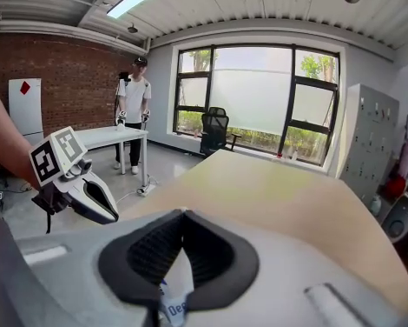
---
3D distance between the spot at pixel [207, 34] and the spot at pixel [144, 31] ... 5.3 feet
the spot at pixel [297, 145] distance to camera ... 8.2 feet
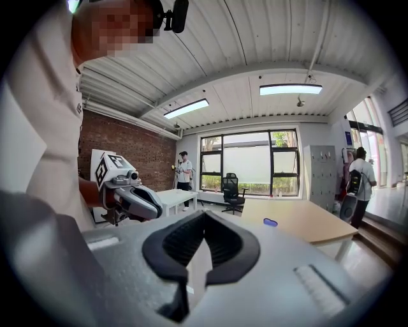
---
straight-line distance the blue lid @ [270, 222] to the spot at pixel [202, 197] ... 10.6 feet
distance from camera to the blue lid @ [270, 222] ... 1.9 feet
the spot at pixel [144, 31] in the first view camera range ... 6.5 feet
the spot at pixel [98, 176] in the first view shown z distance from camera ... 5.6 feet
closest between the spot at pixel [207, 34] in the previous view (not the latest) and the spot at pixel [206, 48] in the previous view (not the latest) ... the spot at pixel [207, 34] in the previous view (not the latest)
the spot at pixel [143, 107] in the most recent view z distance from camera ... 7.6 feet
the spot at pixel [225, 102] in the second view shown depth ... 7.5 feet
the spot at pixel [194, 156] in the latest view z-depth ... 12.9 feet
